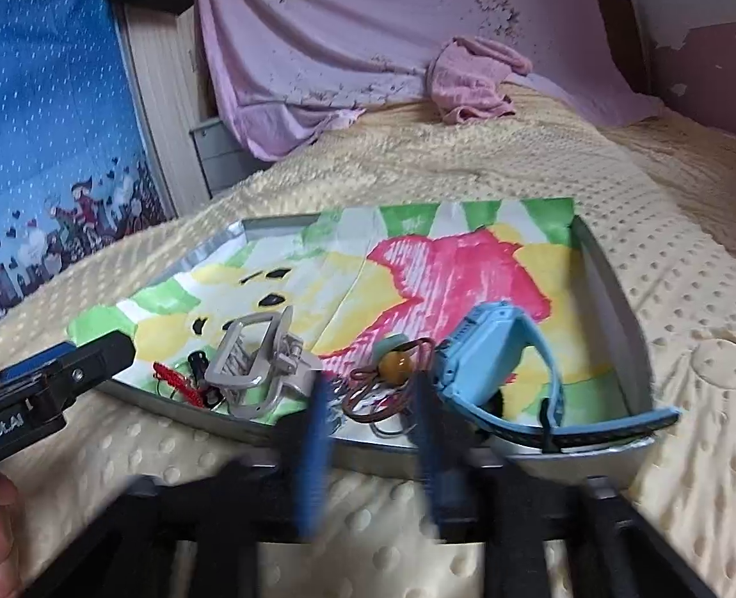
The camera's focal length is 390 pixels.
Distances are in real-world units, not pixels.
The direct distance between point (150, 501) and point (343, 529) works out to ten centimetres.
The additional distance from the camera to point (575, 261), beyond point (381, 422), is nine centimetres.
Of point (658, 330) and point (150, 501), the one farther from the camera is point (658, 330).
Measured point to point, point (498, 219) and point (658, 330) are seventeen centimetres apart.
